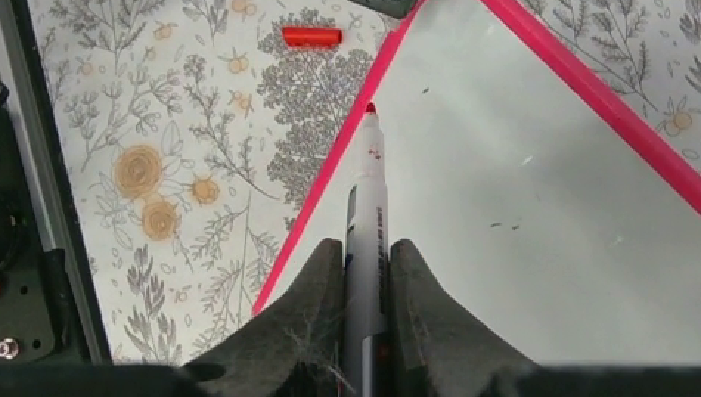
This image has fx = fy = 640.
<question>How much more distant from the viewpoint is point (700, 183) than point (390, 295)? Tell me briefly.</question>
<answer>Estimated 46 millimeters.</answer>
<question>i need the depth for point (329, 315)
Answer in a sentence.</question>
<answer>Point (329, 315) sits about 102 millimeters away.</answer>
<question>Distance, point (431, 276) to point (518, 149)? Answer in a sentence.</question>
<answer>It comes to 95 millimeters.</answer>
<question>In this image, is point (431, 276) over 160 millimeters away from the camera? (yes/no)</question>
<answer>no</answer>
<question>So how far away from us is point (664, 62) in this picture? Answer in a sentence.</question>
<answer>The camera is 389 millimeters from point (664, 62).</answer>
